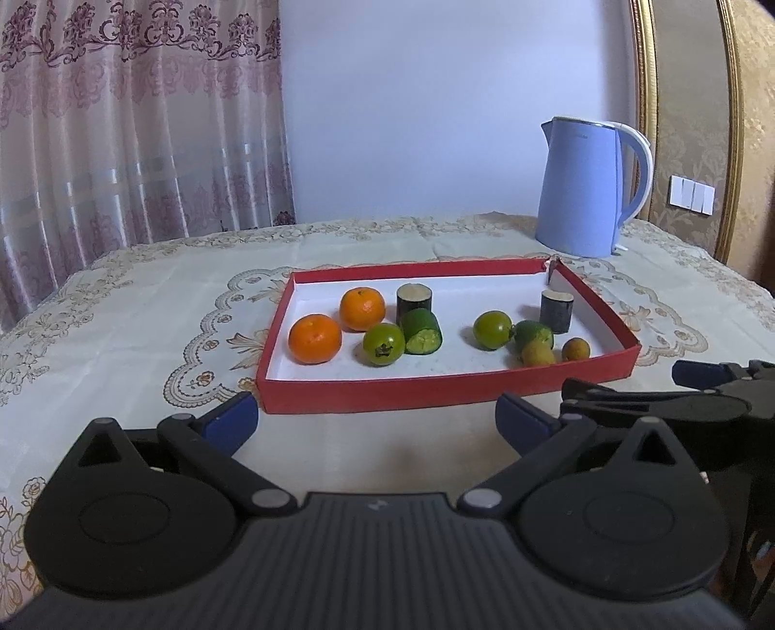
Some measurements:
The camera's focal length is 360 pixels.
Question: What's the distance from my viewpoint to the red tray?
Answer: 16 inches or so.

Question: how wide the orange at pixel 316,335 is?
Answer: Just about 2 inches.

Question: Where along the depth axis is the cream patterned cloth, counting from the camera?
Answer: That's 14 inches.

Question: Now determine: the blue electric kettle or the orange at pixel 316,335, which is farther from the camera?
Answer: The more distant is the blue electric kettle.

